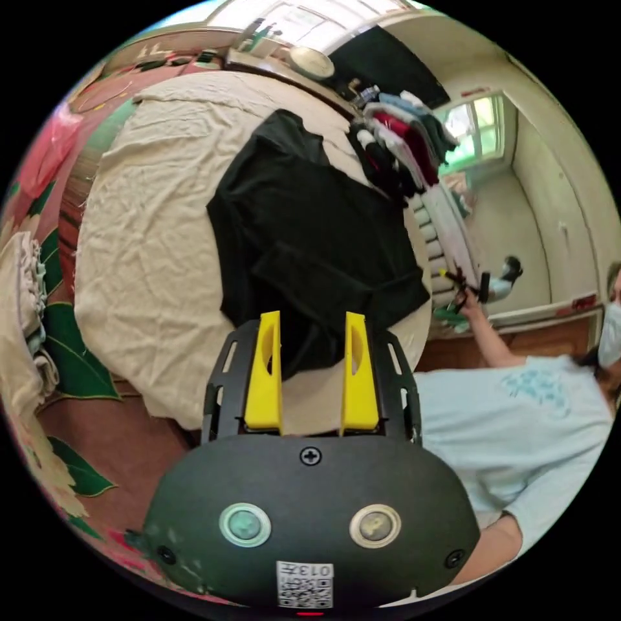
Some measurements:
What's the straight distance from pixel (345, 264) over to pixel (152, 268)? I need it in cm. -> 29.9 centimeters
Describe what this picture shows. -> A fisheye view past a gripper with yellow fingers shows a dark garment laid on a cream cloth, with a pile of folded clothes behind it and a person in a light blue top on the right.
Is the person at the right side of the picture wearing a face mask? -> Yes, the person on the right is wearing a face mask.
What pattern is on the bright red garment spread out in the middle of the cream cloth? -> The garment spread out on the cream cloth is black, not bright red, and it looks plain.
